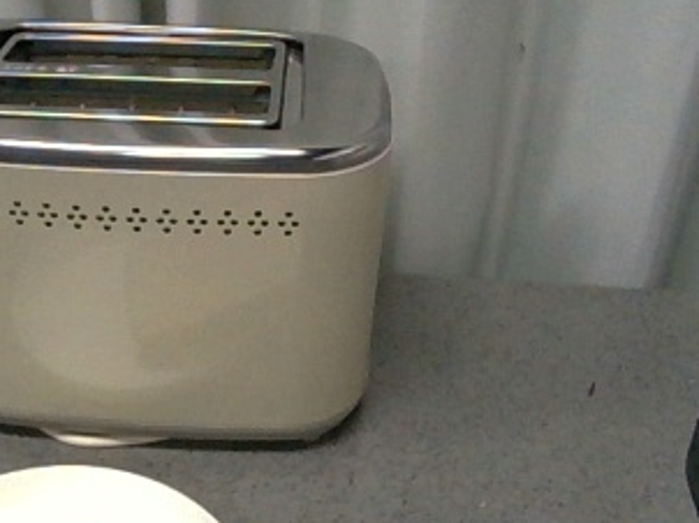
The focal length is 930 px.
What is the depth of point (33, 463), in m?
0.48
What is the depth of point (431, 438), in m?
0.49
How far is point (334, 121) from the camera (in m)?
0.42
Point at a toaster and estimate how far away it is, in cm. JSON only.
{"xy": [135, 211], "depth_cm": 40.9}
